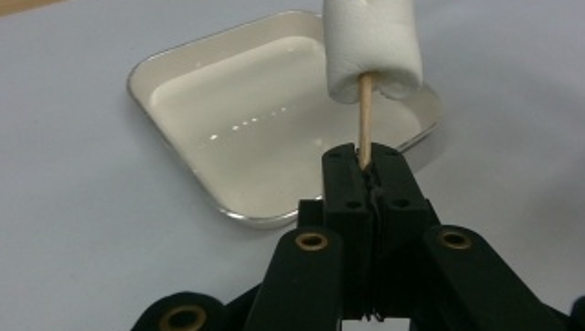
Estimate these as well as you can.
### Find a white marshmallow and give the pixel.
<372, 32>

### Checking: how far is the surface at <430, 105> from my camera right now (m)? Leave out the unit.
0.239

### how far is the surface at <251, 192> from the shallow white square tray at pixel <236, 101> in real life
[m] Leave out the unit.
0.074

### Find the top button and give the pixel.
Not in frame

